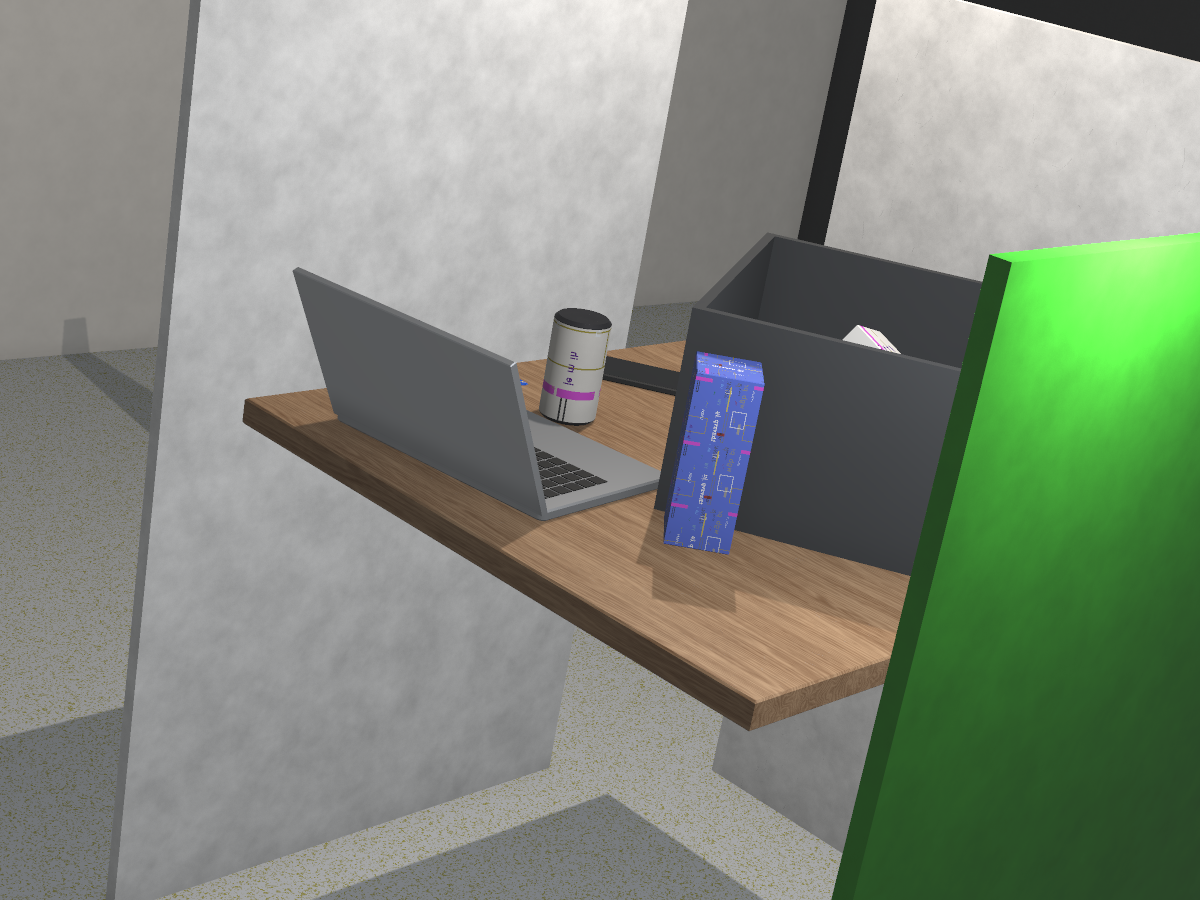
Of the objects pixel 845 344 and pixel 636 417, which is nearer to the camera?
pixel 845 344

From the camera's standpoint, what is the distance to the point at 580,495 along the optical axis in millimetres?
1976

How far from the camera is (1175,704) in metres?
1.90

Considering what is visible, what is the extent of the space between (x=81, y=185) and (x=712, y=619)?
9.260 feet

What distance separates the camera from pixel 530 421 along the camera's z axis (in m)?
2.16

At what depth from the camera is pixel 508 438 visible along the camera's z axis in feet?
6.15

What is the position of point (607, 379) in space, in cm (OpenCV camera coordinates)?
(0.9, -8.7, 238.1)

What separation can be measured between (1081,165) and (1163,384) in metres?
0.89

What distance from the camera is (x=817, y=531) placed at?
1967 mm

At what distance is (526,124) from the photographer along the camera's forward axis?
8.049 feet

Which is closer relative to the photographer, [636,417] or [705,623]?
[705,623]

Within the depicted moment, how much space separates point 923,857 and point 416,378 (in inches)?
26.91

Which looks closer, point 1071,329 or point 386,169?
point 1071,329

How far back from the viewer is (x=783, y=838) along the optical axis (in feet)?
9.51

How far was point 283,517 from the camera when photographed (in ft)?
7.90

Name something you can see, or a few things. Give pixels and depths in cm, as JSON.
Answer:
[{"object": "laptop", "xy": [456, 408], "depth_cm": 191.0}]

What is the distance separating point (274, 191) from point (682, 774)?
1.25 metres

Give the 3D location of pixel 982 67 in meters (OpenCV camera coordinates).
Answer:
(0.502, -0.502, 2.539)
